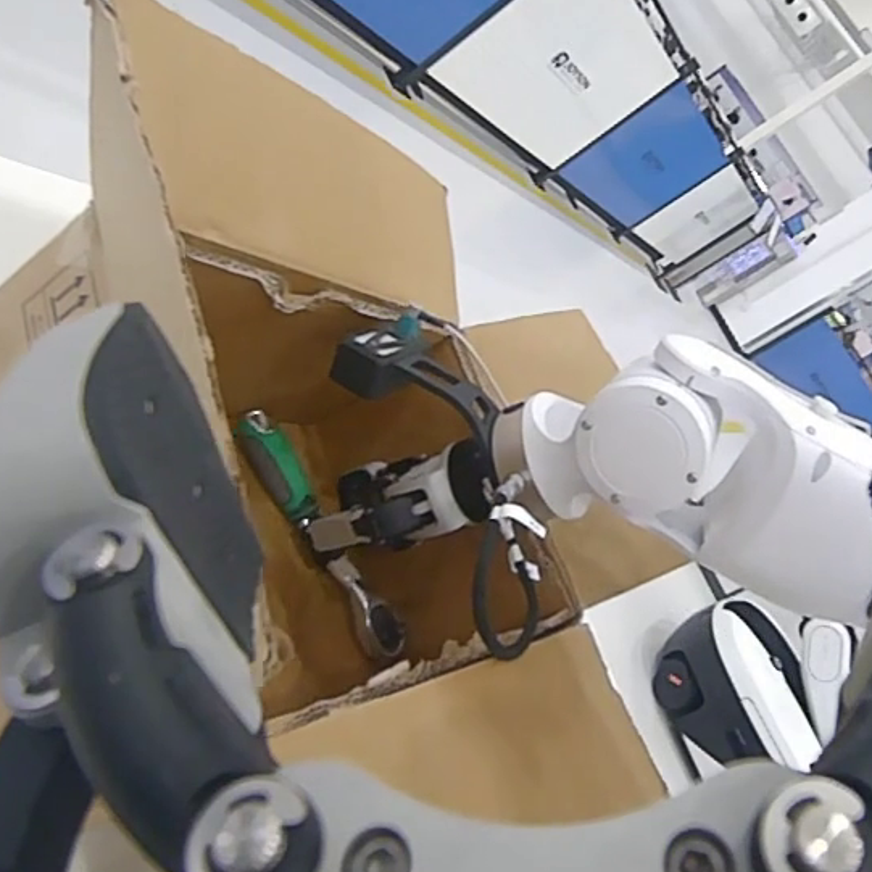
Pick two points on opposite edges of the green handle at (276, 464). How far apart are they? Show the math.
True size ≈ 8.7 cm
Edges: (247, 415), (310, 520)
Apparent size = √((310 - 247)² + (520 - 415)²) = 122 px
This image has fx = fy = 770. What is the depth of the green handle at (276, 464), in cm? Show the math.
Depth = focal length · true size / apparent size = 770 · 8.7 / 122 = 54.9 cm
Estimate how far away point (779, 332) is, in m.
7.64
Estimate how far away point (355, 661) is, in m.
0.51
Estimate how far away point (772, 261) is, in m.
7.49
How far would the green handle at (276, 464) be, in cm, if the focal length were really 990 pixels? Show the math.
Depth = focal length · true size / apparent size = 990 · 8.7 / 122 = 70.6 cm
